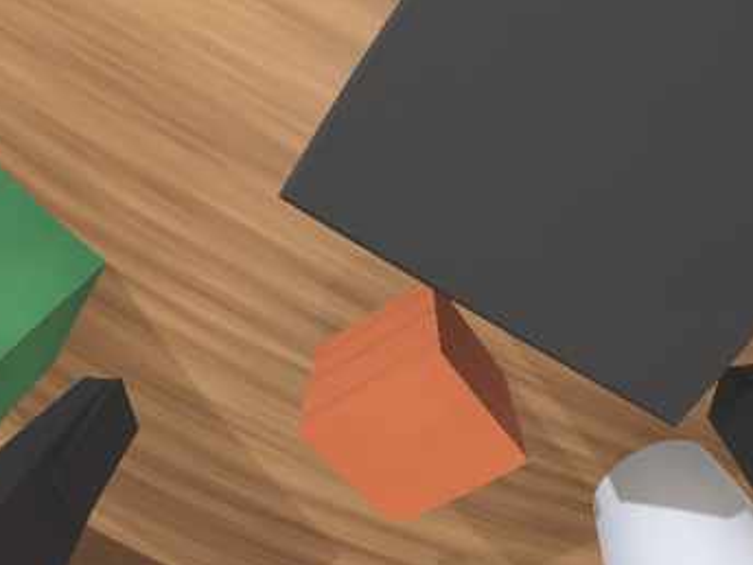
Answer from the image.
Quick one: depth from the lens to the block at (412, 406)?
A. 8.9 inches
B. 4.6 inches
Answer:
B
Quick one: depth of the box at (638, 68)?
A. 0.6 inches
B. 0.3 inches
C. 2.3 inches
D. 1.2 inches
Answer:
C
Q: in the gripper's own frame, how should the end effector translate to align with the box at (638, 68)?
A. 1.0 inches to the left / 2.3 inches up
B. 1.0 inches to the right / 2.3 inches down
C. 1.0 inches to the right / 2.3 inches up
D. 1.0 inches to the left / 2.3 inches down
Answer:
C
